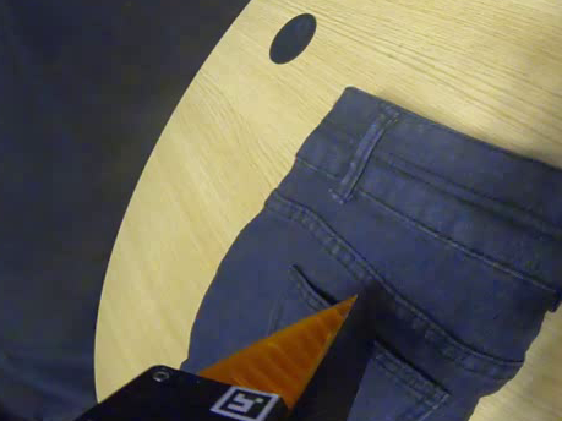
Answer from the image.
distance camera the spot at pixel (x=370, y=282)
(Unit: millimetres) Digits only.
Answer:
196
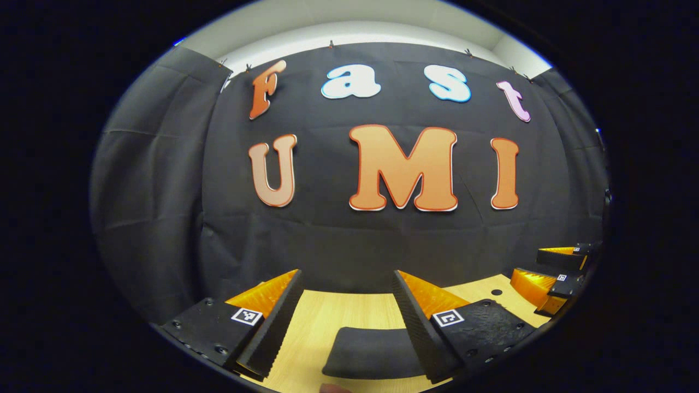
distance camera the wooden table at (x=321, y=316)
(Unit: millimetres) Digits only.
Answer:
460
